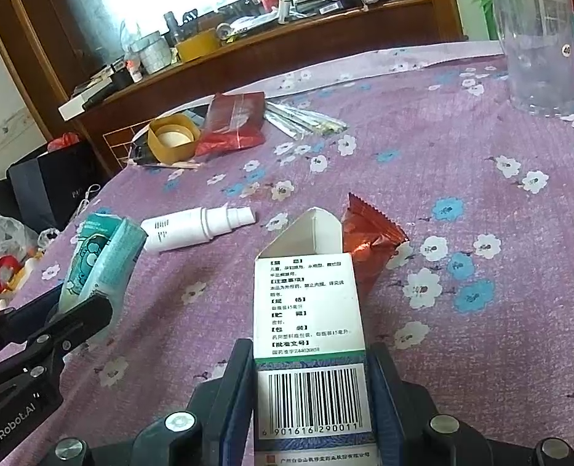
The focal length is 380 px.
pixel (484, 19) compared to pixel (47, 163), nearer ... pixel (484, 19)
depth diff pixel (377, 148) - pixel (40, 385) (centimetres) ... 22.5
estimated depth of pixel (363, 93) (centimetres) ... 47.7
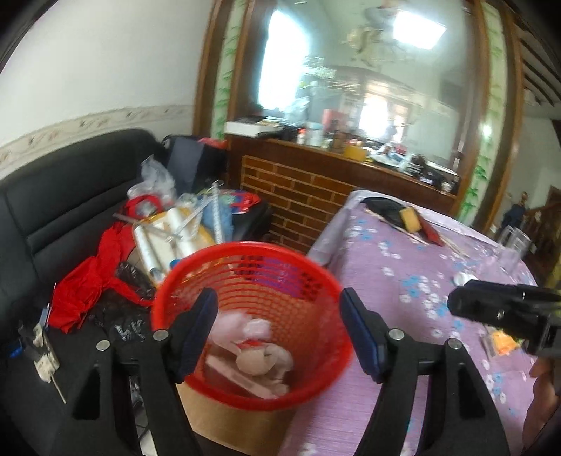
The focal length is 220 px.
pixel (334, 292) compared to pixel (202, 104), nearer ... pixel (334, 292)
estimated depth of pixel (159, 186) (centimetres) ... 78.0
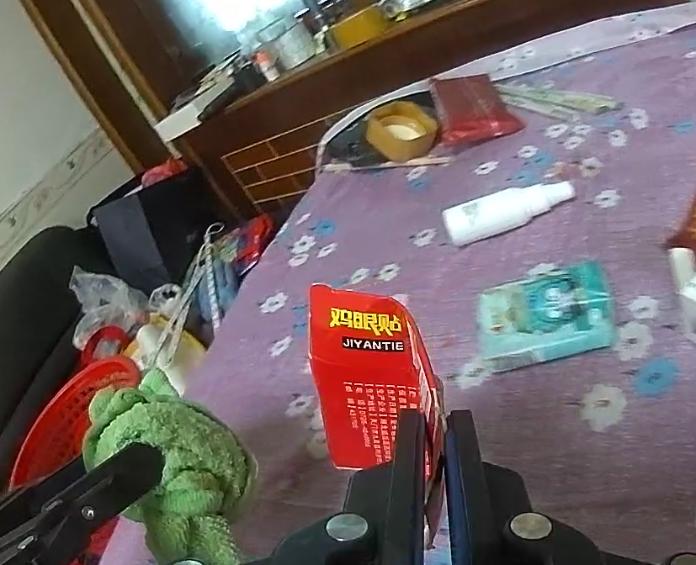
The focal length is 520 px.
pixel (136, 275) compared to pixel (252, 59), nearer ... pixel (252, 59)
estimated depth of pixel (171, 259) (centimetres) ... 128.4
